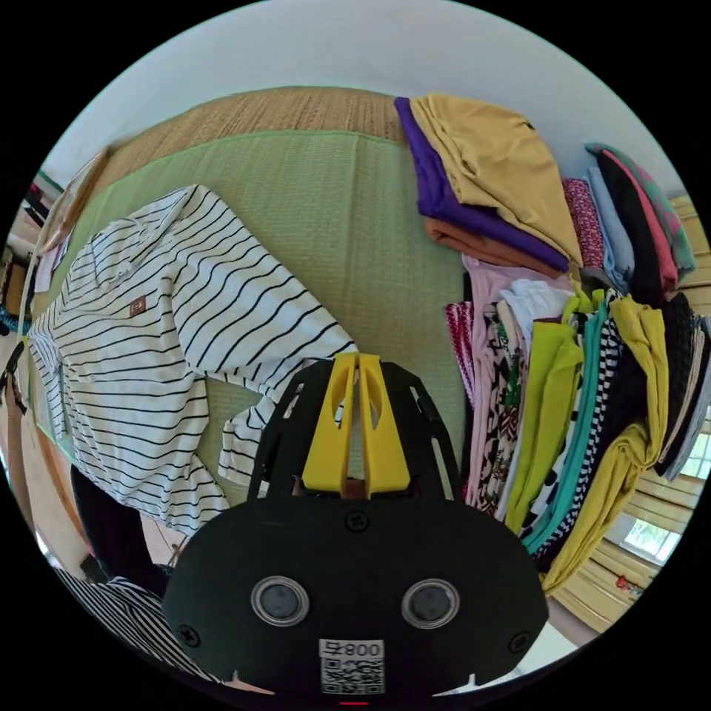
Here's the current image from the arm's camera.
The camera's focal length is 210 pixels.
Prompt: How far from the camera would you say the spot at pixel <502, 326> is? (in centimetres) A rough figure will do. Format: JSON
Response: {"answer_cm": 20}

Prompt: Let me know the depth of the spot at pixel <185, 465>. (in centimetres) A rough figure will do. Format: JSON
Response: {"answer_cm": 20}

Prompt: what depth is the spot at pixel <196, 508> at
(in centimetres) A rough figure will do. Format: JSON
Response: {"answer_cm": 20}

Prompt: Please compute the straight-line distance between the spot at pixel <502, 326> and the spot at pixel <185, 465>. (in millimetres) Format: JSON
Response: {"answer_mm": 444}

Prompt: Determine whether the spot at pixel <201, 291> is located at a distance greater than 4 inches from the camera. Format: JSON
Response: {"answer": true}

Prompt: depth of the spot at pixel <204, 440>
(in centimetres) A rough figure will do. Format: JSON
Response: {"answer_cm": 22}

